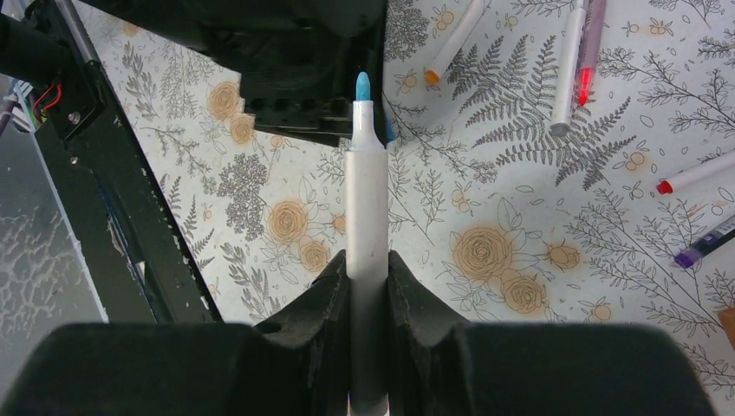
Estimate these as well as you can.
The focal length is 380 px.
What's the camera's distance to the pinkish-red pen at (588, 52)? about 0.265 m
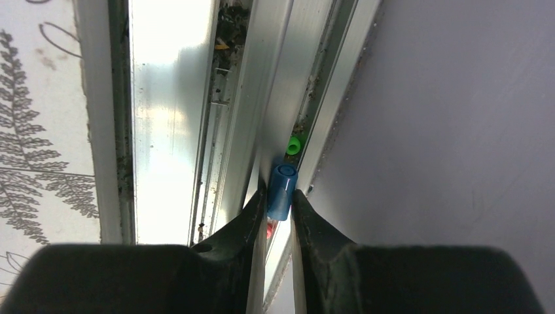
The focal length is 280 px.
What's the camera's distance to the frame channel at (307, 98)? about 0.130 m
